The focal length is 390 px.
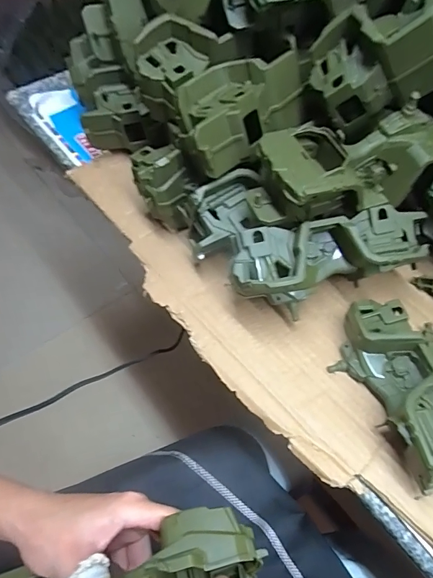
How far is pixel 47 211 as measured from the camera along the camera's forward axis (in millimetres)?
1666

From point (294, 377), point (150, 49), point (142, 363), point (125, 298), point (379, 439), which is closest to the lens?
point (379, 439)

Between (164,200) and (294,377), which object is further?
(164,200)

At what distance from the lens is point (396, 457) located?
27.8 cm

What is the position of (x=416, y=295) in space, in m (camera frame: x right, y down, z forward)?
(0.206, 0.010, 0.380)

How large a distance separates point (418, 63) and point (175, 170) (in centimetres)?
21.5

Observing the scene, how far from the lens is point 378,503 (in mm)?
267

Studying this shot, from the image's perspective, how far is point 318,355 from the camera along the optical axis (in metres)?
0.346

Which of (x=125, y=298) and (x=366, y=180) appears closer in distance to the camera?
(x=366, y=180)

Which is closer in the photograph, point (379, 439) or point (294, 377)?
point (379, 439)

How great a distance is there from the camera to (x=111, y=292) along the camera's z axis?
1.383 metres

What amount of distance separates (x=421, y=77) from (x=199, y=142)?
0.602 feet

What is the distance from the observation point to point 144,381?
3.532ft

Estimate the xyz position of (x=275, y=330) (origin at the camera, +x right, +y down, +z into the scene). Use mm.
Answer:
(57, 45, 365)

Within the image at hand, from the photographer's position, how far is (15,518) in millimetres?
237

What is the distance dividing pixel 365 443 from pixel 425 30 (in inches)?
12.12

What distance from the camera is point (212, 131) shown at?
0.352m

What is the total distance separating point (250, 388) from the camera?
333 mm

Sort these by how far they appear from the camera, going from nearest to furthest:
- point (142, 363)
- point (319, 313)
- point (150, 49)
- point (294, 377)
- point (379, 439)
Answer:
point (379, 439) < point (294, 377) < point (319, 313) < point (150, 49) < point (142, 363)

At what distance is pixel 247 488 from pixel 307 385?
162 millimetres

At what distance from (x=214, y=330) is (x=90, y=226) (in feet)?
4.157

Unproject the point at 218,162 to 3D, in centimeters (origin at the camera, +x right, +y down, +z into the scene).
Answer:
(0.5, -9.9, 36.5)

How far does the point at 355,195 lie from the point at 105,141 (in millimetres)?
300
